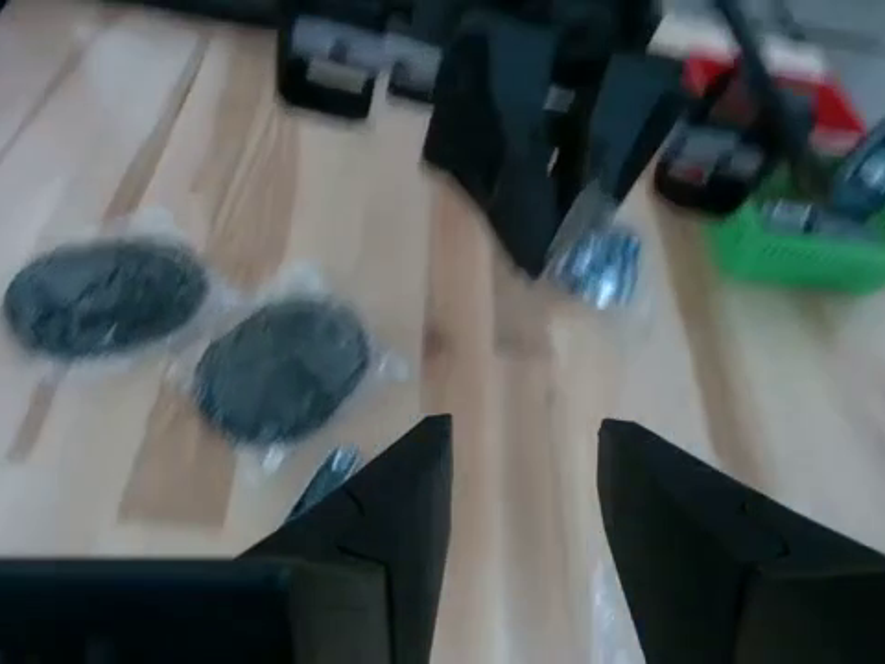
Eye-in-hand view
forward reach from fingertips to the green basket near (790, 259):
0.315 metres
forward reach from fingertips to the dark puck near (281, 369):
0.189 metres
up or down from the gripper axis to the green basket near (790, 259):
Down
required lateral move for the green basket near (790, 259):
Right
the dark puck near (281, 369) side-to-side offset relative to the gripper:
Left by 0.109 metres
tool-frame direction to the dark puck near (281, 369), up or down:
Down
